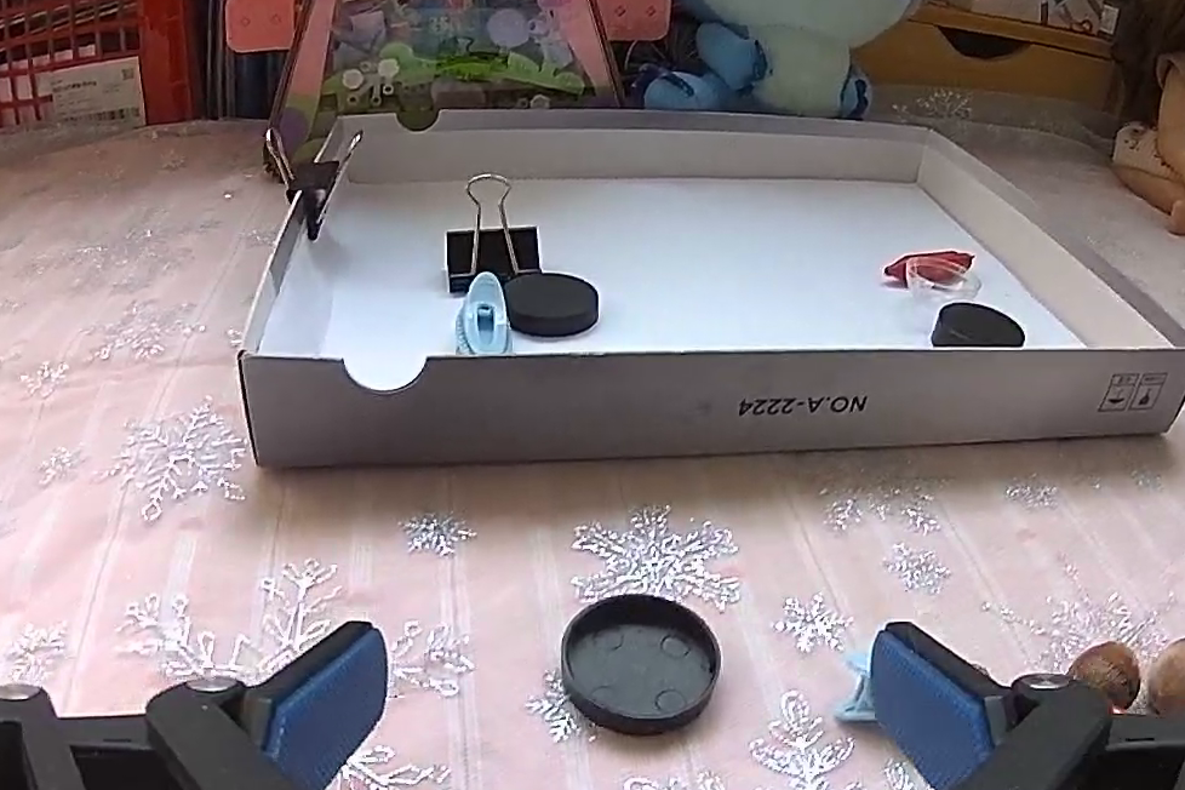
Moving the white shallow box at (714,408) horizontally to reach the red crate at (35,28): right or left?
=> Left
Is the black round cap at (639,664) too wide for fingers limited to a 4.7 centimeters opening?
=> No
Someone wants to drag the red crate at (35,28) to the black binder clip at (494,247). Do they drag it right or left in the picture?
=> Right
